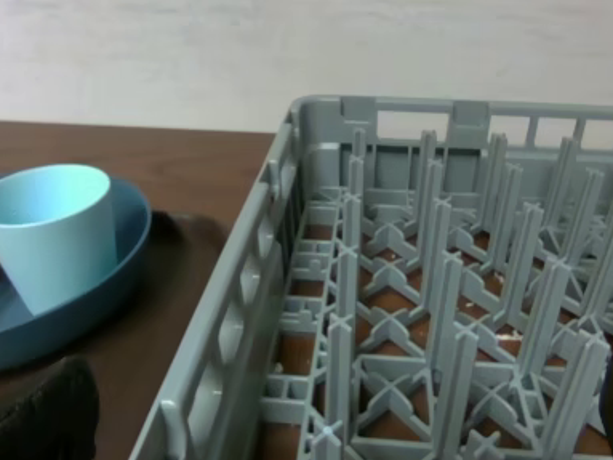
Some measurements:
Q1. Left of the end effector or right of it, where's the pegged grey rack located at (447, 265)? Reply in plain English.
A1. From what I can see, right.

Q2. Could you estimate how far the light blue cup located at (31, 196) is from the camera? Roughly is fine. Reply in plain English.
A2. I'd say 0.33 meters.

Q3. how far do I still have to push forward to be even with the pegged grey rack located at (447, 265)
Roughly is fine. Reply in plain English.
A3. 0.16 meters.

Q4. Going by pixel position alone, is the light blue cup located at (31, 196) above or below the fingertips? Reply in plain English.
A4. In the image, the light blue cup located at (31, 196) is above the fingertips.

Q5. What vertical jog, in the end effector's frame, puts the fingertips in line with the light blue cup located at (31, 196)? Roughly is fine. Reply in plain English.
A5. For the arm to point straight at the light blue cup located at (31, 196), its up/down shift in the gripper's frame is 0.06 meters down.

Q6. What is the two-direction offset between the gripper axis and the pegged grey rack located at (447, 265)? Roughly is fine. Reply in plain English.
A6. It's 0.05 meters to the right and 0.06 meters down.

